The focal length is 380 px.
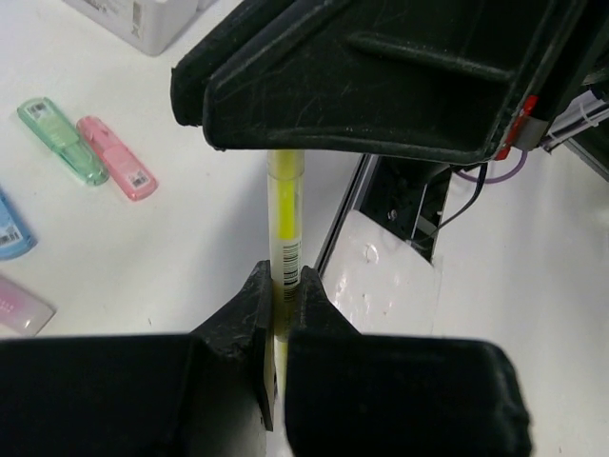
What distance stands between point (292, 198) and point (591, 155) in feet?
2.752

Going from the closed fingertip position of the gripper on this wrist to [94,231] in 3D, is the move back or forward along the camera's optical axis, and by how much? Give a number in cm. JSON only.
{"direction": "forward", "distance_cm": 15.1}

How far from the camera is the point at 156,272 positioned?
0.311m

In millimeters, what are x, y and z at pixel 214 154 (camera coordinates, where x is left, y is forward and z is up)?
(90, 371, 77)

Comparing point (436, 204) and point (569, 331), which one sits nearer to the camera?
point (436, 204)

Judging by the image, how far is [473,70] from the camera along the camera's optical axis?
97mm

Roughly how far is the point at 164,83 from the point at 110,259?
0.187 meters

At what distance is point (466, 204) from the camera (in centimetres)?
49.8

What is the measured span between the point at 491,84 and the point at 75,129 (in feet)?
1.068

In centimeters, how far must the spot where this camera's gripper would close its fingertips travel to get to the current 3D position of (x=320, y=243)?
24.4

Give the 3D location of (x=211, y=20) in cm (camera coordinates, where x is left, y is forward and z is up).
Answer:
(10.7, 42.6, 24.3)

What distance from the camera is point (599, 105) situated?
0.571 metres

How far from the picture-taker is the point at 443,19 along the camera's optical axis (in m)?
0.090

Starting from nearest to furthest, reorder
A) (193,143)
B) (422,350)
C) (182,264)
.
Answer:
1. (422,350)
2. (182,264)
3. (193,143)

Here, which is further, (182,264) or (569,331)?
(569,331)

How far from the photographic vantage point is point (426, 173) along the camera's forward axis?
453 mm

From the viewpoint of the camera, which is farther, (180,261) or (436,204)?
(436,204)

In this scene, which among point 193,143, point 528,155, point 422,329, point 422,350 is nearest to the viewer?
point 422,350

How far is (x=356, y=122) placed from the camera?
0.093m

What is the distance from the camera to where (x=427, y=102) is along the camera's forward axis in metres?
0.102

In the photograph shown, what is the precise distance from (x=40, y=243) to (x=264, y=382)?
0.280m

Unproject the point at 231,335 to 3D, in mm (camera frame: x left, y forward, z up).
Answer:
(15, 78, -22)

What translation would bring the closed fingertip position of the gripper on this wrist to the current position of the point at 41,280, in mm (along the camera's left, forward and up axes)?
(189, 124, -19)

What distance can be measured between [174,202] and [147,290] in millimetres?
83

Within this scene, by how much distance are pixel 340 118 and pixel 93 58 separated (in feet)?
1.177

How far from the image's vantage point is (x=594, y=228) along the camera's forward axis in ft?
2.155

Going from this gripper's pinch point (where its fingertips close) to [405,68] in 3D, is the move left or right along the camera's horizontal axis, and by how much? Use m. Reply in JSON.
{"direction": "right", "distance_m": 0.031}
